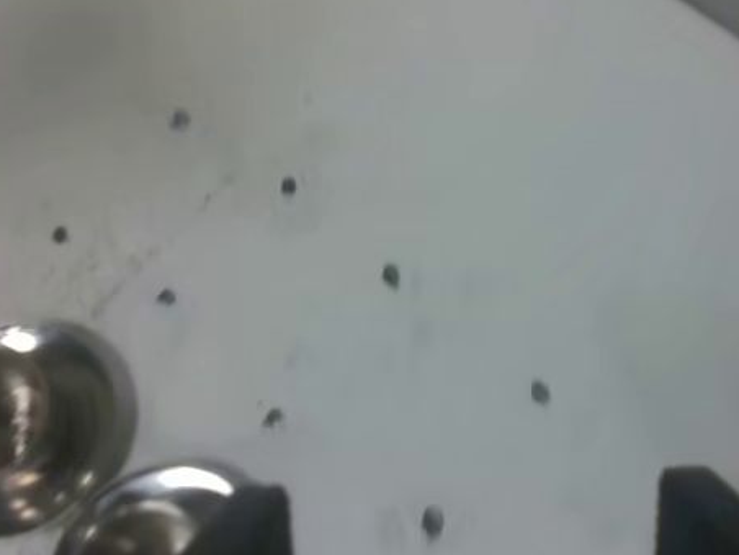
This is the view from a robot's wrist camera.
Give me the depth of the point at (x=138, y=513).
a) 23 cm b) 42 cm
b
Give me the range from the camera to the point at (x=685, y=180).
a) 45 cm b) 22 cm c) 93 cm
a
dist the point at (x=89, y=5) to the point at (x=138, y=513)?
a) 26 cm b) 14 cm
a
